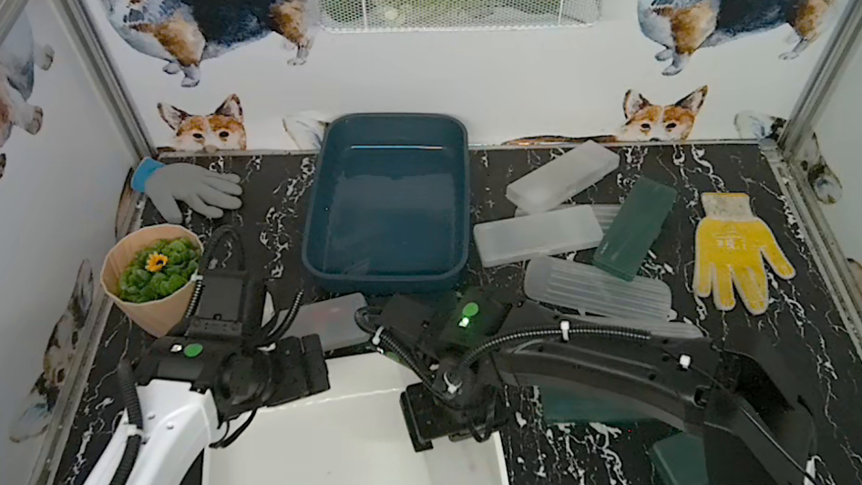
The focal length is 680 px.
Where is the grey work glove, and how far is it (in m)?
(174, 186), 1.185 m
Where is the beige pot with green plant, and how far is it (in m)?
(141, 264), 0.932 m
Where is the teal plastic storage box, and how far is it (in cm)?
(387, 201), 115.9 cm
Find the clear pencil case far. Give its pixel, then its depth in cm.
(542, 185), 113.9 cm
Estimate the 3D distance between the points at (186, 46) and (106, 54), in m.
0.123
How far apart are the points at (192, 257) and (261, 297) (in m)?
0.309
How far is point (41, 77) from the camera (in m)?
0.935
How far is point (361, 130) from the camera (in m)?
1.177
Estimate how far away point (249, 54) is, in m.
1.132
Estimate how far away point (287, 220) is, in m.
1.146
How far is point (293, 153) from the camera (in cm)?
126.5
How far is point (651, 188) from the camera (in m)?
1.130
